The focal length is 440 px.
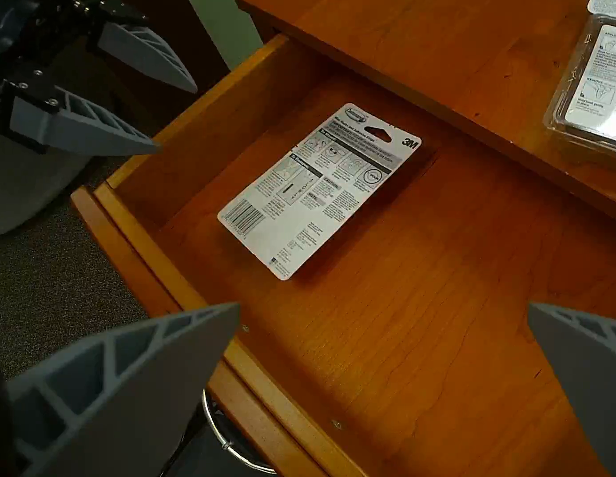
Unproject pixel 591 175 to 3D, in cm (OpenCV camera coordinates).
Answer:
(16.8, -3.6, 23.0)

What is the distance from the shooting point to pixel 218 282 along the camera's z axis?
1.292 feet

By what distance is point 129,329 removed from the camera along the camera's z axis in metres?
0.089

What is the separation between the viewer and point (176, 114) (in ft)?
2.788

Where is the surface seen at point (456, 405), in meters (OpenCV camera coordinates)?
(0.101, 0.120, 0.295)

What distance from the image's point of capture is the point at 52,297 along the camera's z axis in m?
1.118

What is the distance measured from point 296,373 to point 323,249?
103 mm

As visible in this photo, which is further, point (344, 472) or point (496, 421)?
point (496, 421)

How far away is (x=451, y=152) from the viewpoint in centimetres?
37.9

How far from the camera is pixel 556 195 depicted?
13.13 inches

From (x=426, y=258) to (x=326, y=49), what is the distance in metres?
0.193

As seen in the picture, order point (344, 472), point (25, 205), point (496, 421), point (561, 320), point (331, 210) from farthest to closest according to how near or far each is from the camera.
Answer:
point (25, 205), point (331, 210), point (496, 421), point (344, 472), point (561, 320)

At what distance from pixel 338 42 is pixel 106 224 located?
0.234 meters

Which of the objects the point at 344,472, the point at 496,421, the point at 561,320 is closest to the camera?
the point at 561,320

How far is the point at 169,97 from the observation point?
81.9cm

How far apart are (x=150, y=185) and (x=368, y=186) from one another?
0.195 meters

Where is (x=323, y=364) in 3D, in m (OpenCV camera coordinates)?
(0.010, 0.097, 0.336)

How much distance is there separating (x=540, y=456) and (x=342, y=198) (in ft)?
0.792

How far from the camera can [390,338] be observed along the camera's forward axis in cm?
33.0

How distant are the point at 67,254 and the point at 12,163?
26.4 centimetres

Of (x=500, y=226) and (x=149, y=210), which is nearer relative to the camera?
(x=500, y=226)

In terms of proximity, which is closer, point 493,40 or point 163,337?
point 163,337

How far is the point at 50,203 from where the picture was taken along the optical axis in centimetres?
120.9
